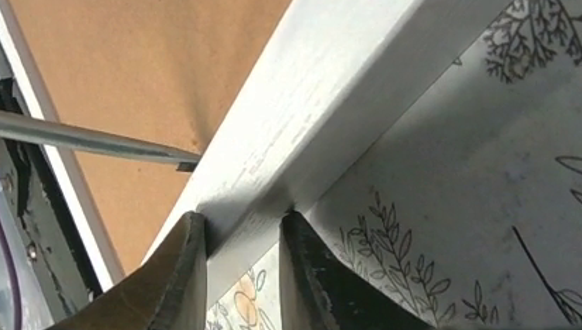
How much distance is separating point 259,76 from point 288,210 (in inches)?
1.58

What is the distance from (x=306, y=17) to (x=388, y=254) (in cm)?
5.9

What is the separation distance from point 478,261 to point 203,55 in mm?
93

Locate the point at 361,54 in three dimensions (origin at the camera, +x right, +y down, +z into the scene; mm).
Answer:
(11, -17, 93)

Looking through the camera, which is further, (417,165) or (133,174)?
(133,174)

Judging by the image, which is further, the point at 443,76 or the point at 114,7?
the point at 114,7

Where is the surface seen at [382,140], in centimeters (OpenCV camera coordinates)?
(1.8, -0.5, 12.6)

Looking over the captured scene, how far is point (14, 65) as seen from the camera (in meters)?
0.366

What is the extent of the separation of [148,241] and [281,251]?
10.1cm

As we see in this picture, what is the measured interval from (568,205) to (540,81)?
20 mm

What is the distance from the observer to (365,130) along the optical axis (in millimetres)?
118

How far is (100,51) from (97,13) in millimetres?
14

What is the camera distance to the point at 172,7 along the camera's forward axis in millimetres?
176

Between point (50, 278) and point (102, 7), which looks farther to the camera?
point (50, 278)

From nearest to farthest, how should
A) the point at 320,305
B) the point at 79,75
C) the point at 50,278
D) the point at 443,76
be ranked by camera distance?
the point at 320,305
the point at 443,76
the point at 79,75
the point at 50,278

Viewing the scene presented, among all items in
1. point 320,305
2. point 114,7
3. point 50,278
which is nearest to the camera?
point 320,305

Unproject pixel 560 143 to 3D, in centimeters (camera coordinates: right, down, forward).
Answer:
(4.1, -0.3, 9.6)

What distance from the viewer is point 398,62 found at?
3.82 inches

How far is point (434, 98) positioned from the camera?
11.3 centimetres

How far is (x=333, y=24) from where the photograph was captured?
9.6cm

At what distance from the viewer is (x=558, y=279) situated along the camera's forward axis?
0.103m

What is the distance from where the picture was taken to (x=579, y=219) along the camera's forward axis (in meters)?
0.097

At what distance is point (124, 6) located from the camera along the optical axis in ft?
0.649
